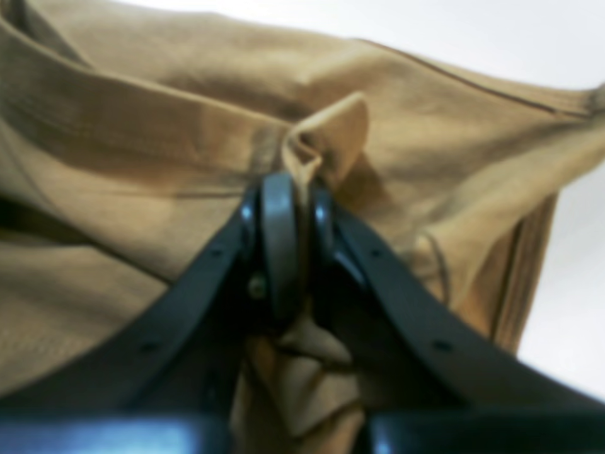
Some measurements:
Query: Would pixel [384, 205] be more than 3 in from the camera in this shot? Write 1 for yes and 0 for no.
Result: 1
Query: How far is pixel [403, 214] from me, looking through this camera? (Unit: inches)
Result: roughly 5.1 in
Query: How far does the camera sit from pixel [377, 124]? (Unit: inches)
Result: roughly 5.3 in
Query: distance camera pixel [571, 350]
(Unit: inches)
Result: roughly 5.1 in
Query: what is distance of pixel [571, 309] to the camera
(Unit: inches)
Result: roughly 5.2 in
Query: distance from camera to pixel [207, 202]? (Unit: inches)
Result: roughly 5.1 in
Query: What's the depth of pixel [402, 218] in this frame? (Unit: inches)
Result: roughly 5.1 in
